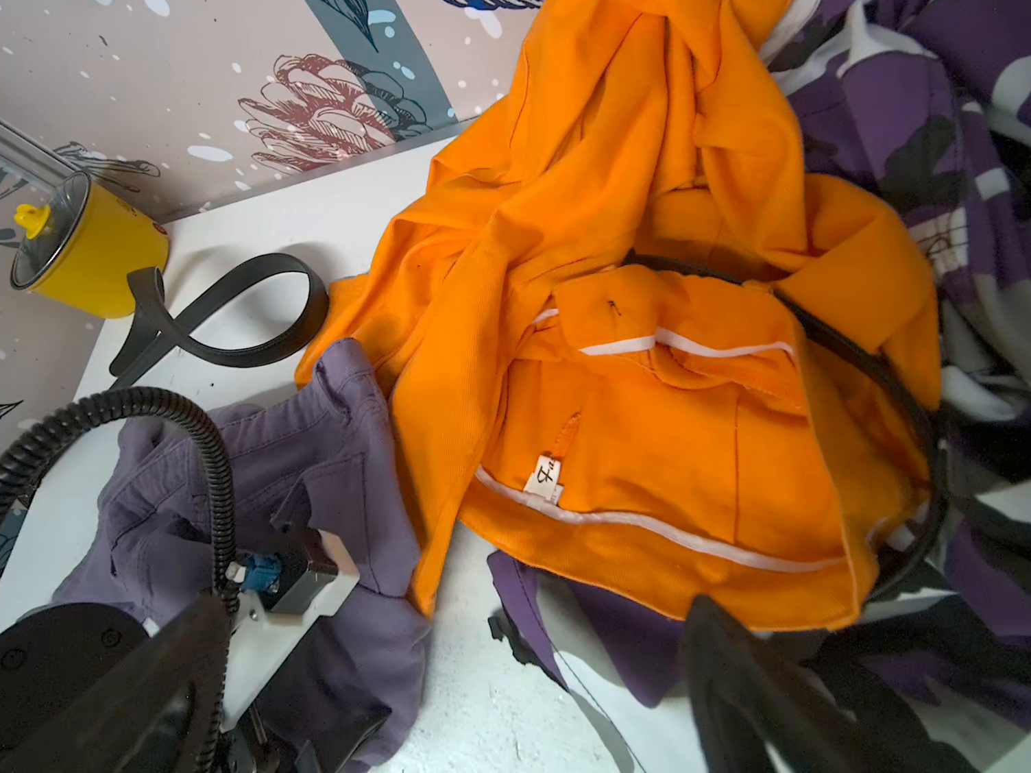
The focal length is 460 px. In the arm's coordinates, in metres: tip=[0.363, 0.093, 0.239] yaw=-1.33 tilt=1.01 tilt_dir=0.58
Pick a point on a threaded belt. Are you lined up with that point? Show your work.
Threaded belt: at (835, 340)
Where the gripper would land if lowered straight down: (626, 613)
Error right in the picture ≈ 0.119 m
Error up in the picture ≈ 0.109 m
Picture right, in the arm's axes = (cos(yaw), sin(yaw)) = (cos(-1.33), sin(-1.33)) = (0.238, -0.971)
Picture up, in the arm's axes = (-sin(yaw), cos(yaw)) = (0.971, 0.238)
Move = error right * picture right + error up * picture up = 0.119 * (0.238, -0.971) + 0.109 * (0.971, 0.238) = (0.134, -0.090) m
New position = tip + move = (0.363, 0.093) + (0.134, -0.090) = (0.497, 0.003) m
Distance to move = sqrt(0.134^2 + (-0.090)^2) = 0.161 m
Lined up (within 0.02 m)? 0.161 >= 0.02, so no
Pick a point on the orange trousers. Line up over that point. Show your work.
Orange trousers: at (652, 449)
Where the gripper would land if lowered straight down: (626, 613)
Error right in the picture ≈ 0.027 m
Error up in the picture ≈ 0.085 m
Picture right, in the arm's axes = (cos(yaw), sin(yaw)) = (cos(-1.33), sin(-1.33)) = (0.238, -0.971)
Picture up, in the arm's axes = (-sin(yaw), cos(yaw)) = (0.971, 0.238)
Move = error right * picture right + error up * picture up = 0.027 * (0.238, -0.971) + 0.085 * (0.971, 0.238) = (0.089, -0.006) m
New position = tip + move = (0.363, 0.093) + (0.089, -0.006) = (0.452, 0.087) m
Distance to move = sqrt(0.089^2 + (-0.006)^2) = 0.089 m
Lined up before the move (within 0.02 m)? 0.089 >= 0.02, so no
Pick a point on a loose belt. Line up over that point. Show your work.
Loose belt: at (317, 307)
Where the gripper would land if lowered straight down: (626, 613)
Error right in the picture ≈ -0.259 m
Error up in the picture ≈ 0.253 m
Picture right, in the arm's axes = (cos(yaw), sin(yaw)) = (cos(-1.33), sin(-1.33)) = (0.238, -0.971)
Picture up, in the arm's axes = (-sin(yaw), cos(yaw)) = (0.971, 0.238)
Move = error right * picture right + error up * picture up = -0.259 * (0.238, -0.971) + 0.253 * (0.971, 0.238) = (0.184, 0.312) m
New position = tip + move = (0.363, 0.093) + (0.184, 0.312) = (0.547, 0.405) m
Distance to move = sqrt(0.184^2 + 0.312^2) = 0.362 m
Lined up before the move (within 0.02 m)? 0.362 >= 0.02, so no
